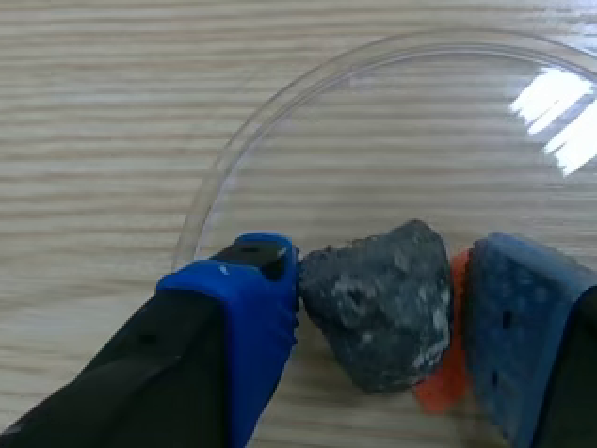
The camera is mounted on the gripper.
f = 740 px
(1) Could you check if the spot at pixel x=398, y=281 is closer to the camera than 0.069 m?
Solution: No.
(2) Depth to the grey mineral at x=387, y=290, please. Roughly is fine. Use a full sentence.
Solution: Measured from the camera, the grey mineral at x=387, y=290 is 0.12 m away.
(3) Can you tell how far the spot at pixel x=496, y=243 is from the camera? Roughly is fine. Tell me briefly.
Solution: The spot at pixel x=496, y=243 sits 0.13 m from the camera.
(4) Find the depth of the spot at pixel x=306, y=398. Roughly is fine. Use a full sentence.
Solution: Measured from the camera, the spot at pixel x=306, y=398 is 0.13 m away.
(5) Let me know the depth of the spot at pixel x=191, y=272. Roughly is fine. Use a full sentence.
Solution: The range from the camera to the spot at pixel x=191, y=272 is 0.11 m.
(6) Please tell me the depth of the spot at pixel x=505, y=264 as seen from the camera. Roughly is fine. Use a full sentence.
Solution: From the lens, the spot at pixel x=505, y=264 is about 0.12 m away.
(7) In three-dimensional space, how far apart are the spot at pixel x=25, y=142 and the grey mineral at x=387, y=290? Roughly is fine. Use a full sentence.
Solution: Measured in 3D, the distance from the spot at pixel x=25, y=142 to the grey mineral at x=387, y=290 is 0.07 m.
